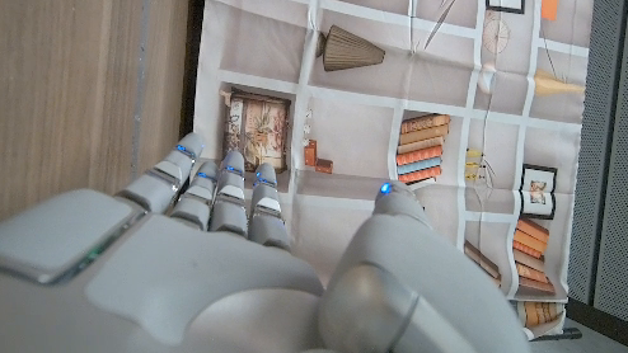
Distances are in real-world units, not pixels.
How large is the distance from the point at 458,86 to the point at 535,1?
24.8 cm

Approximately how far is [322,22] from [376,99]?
171 millimetres

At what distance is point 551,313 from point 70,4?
940mm

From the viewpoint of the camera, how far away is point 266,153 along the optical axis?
0.504m

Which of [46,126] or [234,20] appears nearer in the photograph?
[46,126]

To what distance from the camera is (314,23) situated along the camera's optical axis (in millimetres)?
500

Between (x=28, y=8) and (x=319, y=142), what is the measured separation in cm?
45.1

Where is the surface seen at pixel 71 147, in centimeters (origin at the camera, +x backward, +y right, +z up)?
(-15.2, -14.4, 1.6)

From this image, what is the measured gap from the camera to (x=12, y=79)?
0.104m

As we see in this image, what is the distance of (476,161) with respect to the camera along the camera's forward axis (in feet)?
2.073

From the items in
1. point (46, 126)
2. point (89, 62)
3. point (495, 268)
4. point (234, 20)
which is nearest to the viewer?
point (46, 126)

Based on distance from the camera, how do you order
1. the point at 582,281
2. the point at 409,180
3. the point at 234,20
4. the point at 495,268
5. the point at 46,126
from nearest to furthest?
the point at 46,126 < the point at 234,20 < the point at 409,180 < the point at 495,268 < the point at 582,281

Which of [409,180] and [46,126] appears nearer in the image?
[46,126]

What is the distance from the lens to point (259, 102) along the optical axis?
1.632ft

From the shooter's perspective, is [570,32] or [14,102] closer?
[14,102]

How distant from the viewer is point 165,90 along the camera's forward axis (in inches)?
13.77

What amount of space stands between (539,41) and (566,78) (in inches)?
4.03

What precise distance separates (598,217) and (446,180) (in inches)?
41.61

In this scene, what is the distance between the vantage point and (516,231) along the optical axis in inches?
26.26

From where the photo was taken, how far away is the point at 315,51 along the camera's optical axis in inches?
20.09

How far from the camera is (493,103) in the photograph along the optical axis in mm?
631

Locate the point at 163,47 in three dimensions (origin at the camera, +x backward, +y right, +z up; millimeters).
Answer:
(-319, -184, 145)

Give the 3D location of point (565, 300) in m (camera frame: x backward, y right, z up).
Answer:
(-0.707, 0.555, -0.254)
